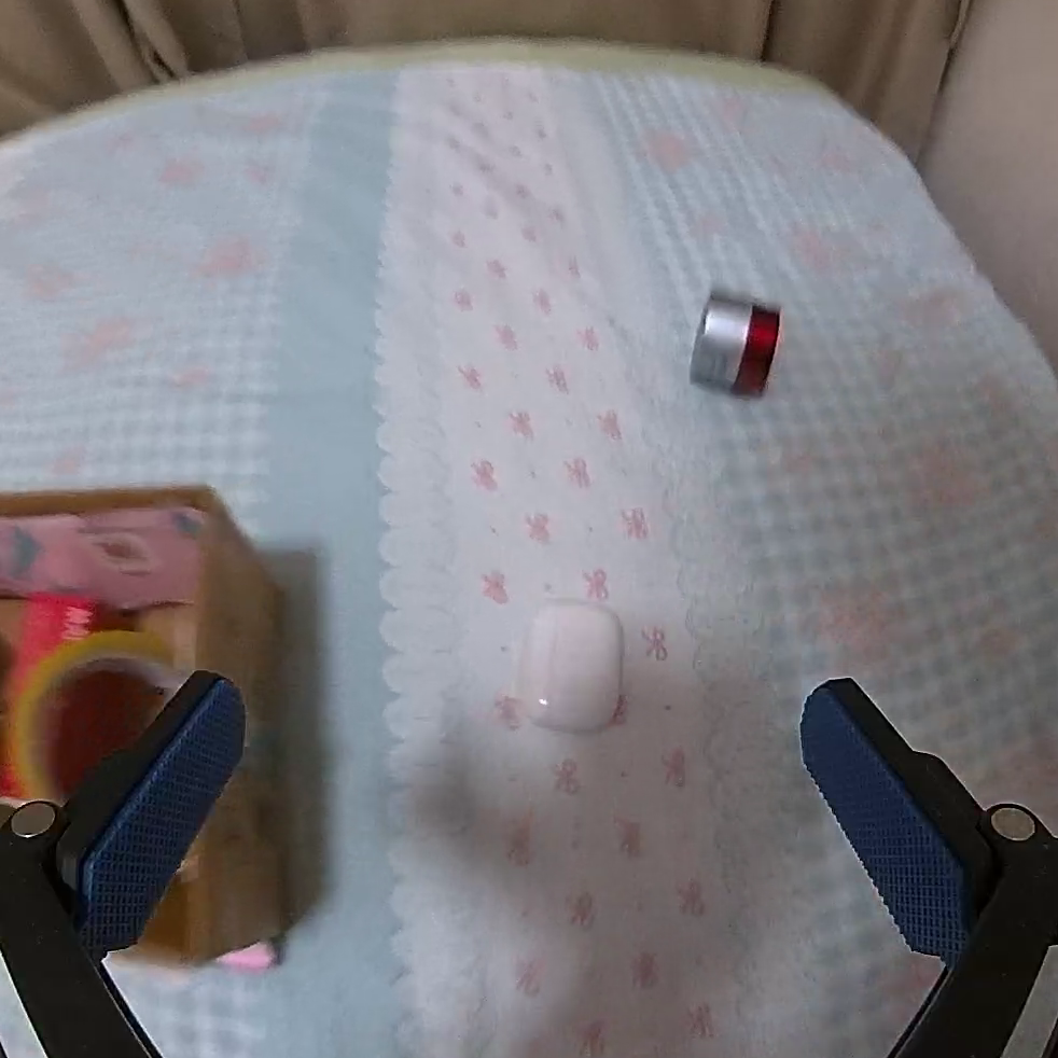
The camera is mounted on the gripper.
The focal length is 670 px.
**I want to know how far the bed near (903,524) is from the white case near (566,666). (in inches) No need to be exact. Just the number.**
9

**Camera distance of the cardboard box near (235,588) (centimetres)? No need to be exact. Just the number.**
25

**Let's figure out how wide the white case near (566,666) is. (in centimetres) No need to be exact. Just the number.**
5

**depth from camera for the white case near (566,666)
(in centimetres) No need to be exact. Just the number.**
30

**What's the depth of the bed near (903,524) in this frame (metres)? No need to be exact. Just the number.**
0.35

